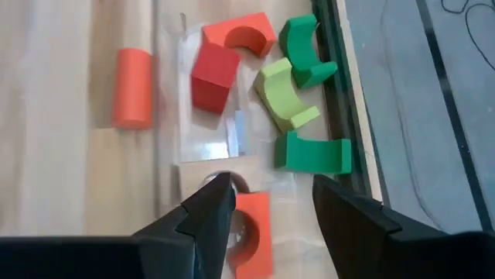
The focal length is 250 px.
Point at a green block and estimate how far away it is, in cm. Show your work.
Pixel: (312, 70)
Edges: (292, 18), (320, 83)
Span in the image = sqrt((320 - 292)**2 + (83 - 18)**2) = 71 px
True span ~ 6.7 cm
Depth = focal length * true span / span in the image = 250 * 6.7 / 71 = 23.6 cm
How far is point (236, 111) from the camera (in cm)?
24.1
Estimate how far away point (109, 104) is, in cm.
21.7
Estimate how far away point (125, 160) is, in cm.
21.1
